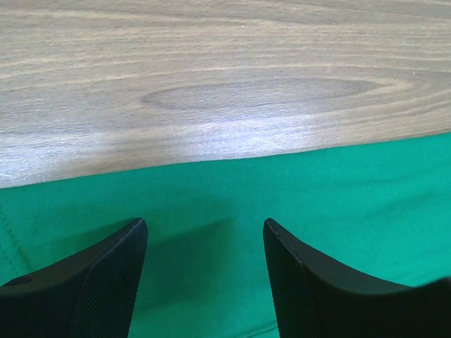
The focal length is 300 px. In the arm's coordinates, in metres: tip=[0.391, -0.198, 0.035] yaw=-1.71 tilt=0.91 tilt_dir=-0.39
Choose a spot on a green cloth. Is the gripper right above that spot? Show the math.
Green cloth: pixel (376, 206)
Spot straight below the gripper: (196, 222)
Offset right in the picture ≈ 0.121 m
Offset up in the picture ≈ 0.006 m
Picture right, in the arm's axes = (cos(yaw), sin(yaw)) = (cos(-1.71), sin(-1.71)) = (-0.139, -0.990)
Picture up, in the arm's axes = (-sin(yaw), cos(yaw)) = (0.990, -0.139)
Move = offset right · picture right + offset up · picture up = 0.121 · (-0.139, -0.990) + 0.006 · (0.990, -0.139) = (-0.011, -0.121) m
Target = tip + move = (0.391, -0.198) + (-0.011, -0.121) = (0.380, -0.319) m
Length of the move = √((-0.011)² + (-0.121)²) = 0.121 m
Lined up (within 0.02 m)? 0.121 ≥ 0.02, so no
